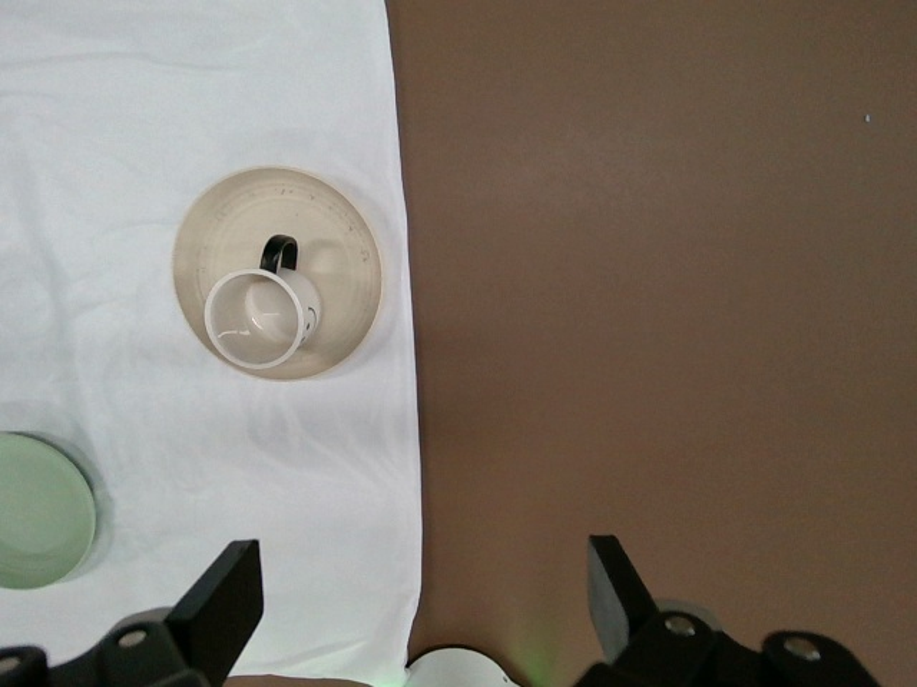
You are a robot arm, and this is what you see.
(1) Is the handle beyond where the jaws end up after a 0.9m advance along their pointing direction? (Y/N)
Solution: N
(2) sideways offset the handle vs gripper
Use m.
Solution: 0.159m to the left
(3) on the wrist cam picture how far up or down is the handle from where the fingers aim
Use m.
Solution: 0.107m up
